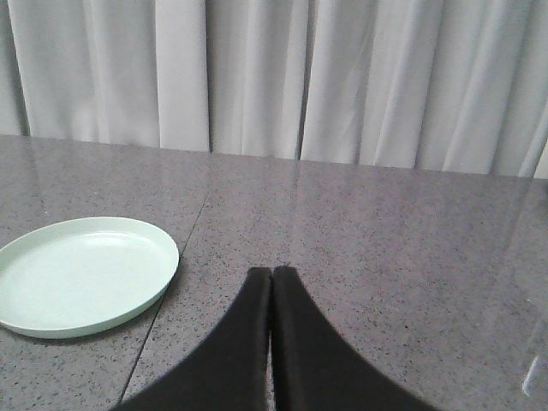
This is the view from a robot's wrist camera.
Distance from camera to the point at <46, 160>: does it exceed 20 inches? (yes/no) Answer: Yes
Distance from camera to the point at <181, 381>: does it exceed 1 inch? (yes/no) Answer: Yes
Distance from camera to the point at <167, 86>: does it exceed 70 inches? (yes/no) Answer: No
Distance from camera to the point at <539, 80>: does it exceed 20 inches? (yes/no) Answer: Yes
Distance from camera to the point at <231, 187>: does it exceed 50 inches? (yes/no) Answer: No
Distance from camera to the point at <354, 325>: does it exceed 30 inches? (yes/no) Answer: No
